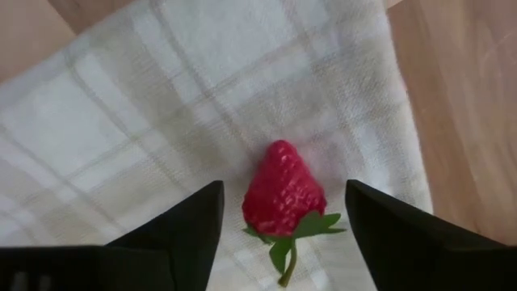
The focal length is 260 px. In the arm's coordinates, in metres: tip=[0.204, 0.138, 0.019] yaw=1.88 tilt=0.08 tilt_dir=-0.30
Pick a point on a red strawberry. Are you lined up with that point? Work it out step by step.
Red strawberry: pixel (284, 198)
Going straight down, the gripper lands at: (288, 190)
Error right in the picture ≈ -0.002 m
Error up in the picture ≈ 0.008 m (as if seen from straight overhead; perspective puts the point's pixel below the landing spot)
Picture right, in the arm's axes = (cos(yaw), sin(yaw)) = (cos(1.88), sin(1.88)) = (-0.304, 0.953)
Picture up, in the arm's axes = (-sin(yaw), cos(yaw)) = (-0.953, -0.304)
Move = error right × picture right + error up × picture up = -0.002 × (-0.304, 0.953) + 0.008 × (-0.953, -0.304) = (-0.007, -0.004) m
New position = tip + move = (0.204, 0.138) + (-0.007, -0.004) = (0.197, 0.134) m
Distance to move = √((-0.007)² + (-0.004)²) = 0.008 m
Lined up (within 0.02 m)? 0.008 < 0.02, so yes
